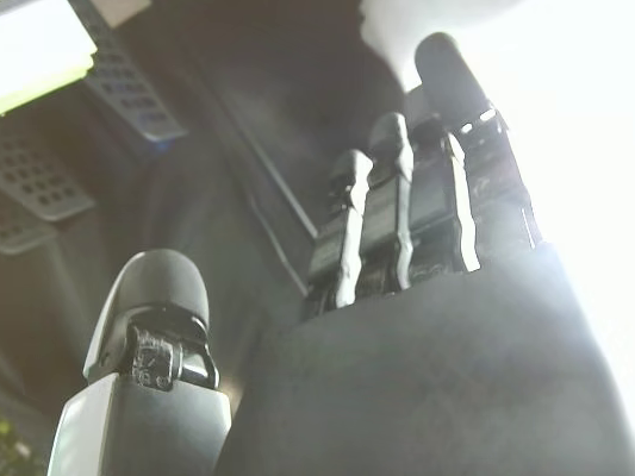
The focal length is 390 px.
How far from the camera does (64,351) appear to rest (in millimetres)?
975

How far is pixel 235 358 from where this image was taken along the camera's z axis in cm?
95.9

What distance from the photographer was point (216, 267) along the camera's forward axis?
93.5 centimetres

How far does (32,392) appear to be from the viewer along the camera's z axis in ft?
3.212

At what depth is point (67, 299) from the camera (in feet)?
3.122

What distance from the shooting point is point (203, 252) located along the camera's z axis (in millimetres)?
931
